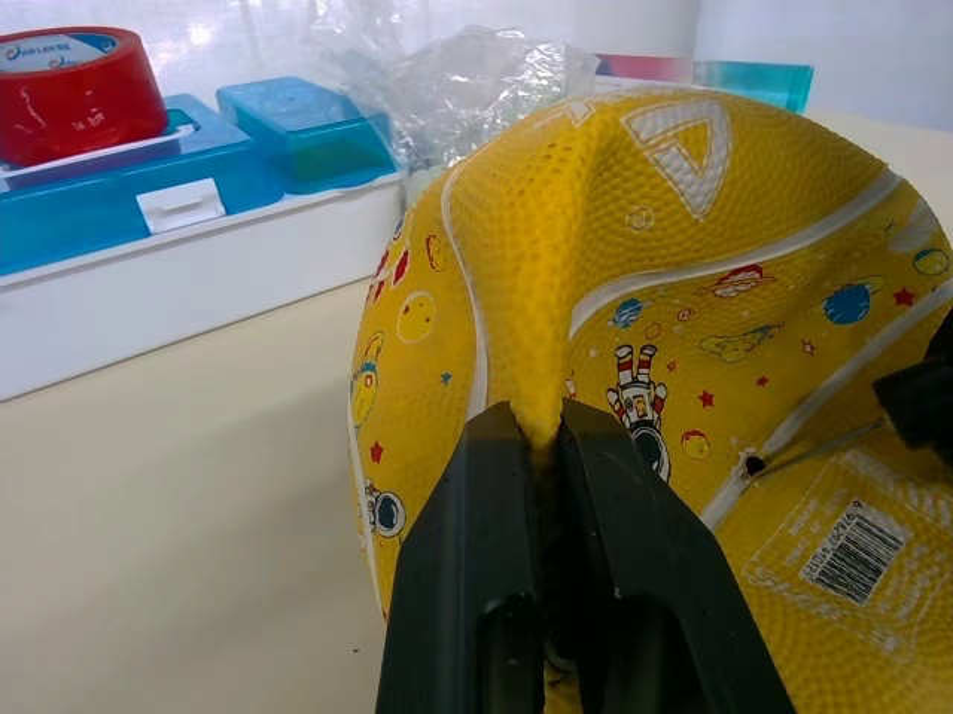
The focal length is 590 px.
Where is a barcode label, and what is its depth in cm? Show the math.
Location: (861, 543)
Edge pixels: (828, 536), (884, 572)
Apparent size = sqrt((884 - 828)**2 + (572 - 536)**2) = 67 px
Physical size ~ 1.5 cm
Distance = focal length * physical size / apparent size = 590 * 1.5 / 67 = 13.2 cm
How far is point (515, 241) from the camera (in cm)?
8.8
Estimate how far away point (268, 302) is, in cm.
34.9
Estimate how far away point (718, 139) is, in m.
0.12
